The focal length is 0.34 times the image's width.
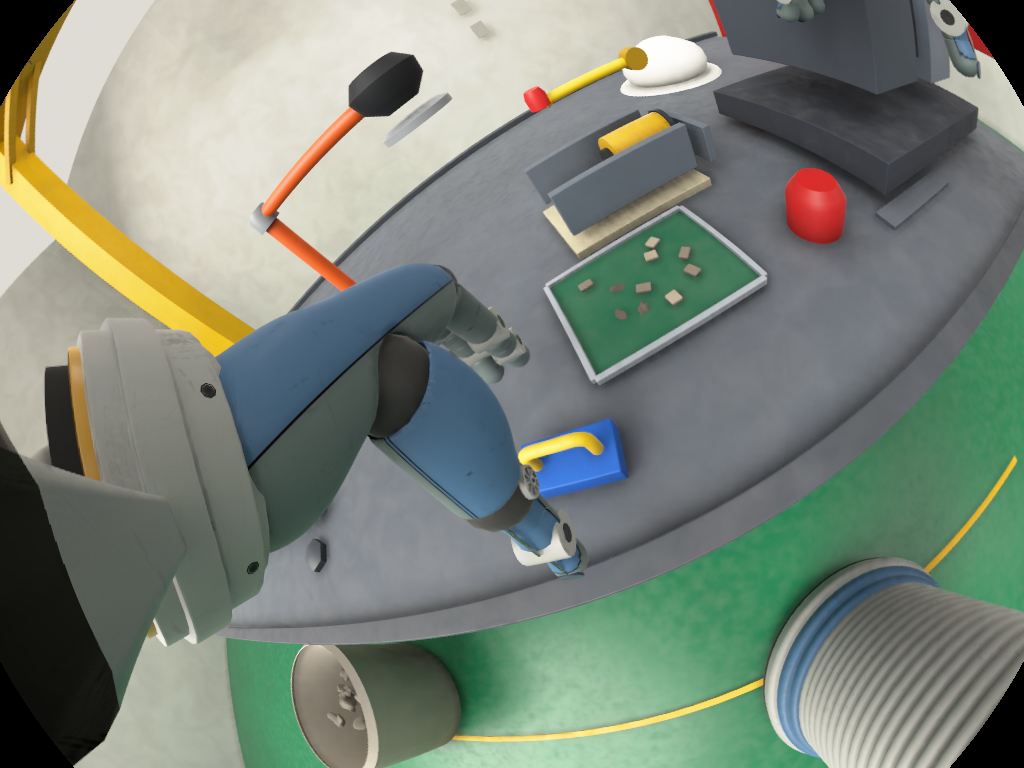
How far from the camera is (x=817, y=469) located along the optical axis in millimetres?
188

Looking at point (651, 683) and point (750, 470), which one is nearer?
point (750, 470)

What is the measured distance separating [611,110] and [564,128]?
13.6cm

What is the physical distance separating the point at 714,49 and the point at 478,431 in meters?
1.405

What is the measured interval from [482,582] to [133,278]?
8.262 ft

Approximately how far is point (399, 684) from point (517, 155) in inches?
67.41

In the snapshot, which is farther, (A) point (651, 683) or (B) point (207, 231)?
(B) point (207, 231)

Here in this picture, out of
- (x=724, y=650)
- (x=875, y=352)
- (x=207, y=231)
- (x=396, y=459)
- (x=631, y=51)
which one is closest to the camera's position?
(x=396, y=459)

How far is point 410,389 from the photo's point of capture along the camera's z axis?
0.111 metres

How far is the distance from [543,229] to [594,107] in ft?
1.840

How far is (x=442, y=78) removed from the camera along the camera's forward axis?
233.2cm

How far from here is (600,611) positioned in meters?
0.965

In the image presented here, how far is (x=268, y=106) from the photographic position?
198.3cm

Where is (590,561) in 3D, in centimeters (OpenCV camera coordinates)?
(7.0, 15.8, 28.0)

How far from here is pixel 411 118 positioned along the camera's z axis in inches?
14.37

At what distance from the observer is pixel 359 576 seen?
414mm

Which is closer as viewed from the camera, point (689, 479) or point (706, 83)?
point (689, 479)

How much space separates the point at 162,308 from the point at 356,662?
2.226 meters

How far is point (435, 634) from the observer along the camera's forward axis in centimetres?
29.0

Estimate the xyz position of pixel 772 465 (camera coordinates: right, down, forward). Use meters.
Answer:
(0.216, 0.068, 0.230)

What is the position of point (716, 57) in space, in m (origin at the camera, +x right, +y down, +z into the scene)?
(0.619, -0.989, 0.597)

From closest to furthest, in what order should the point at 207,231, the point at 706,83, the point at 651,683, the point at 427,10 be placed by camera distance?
the point at 706,83
the point at 651,683
the point at 427,10
the point at 207,231

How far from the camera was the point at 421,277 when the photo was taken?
0.155 metres
